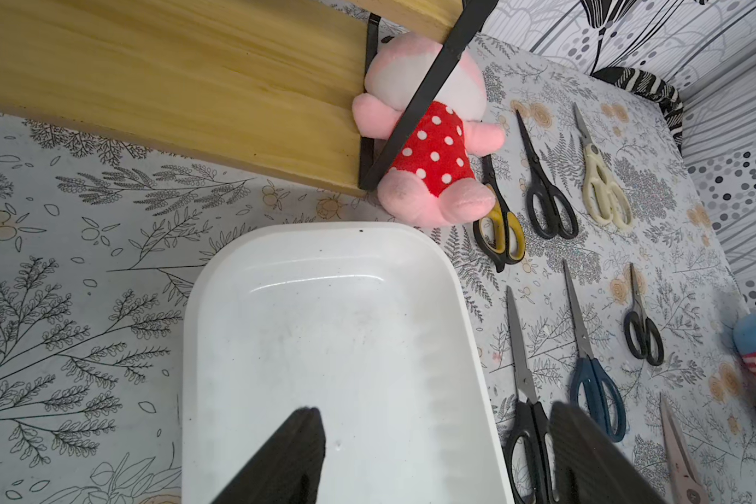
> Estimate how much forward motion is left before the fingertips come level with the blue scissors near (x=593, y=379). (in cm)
19.4
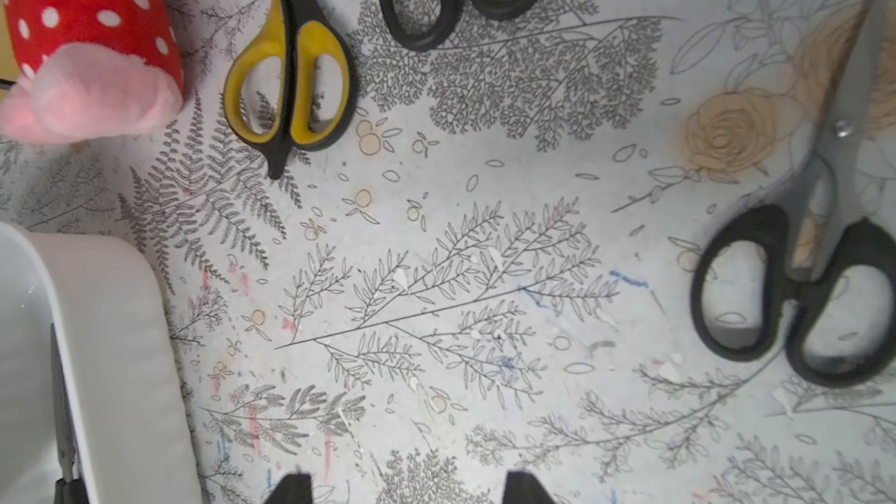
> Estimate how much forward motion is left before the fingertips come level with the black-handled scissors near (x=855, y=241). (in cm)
6.6
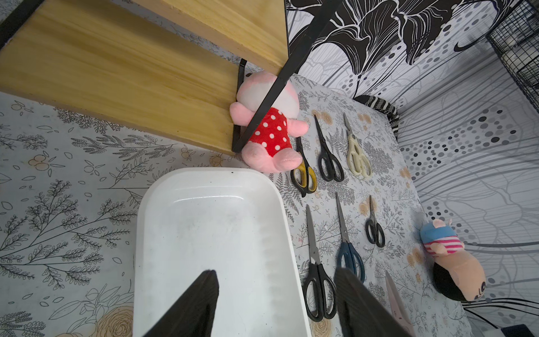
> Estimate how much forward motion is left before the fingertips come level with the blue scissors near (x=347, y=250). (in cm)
19.9
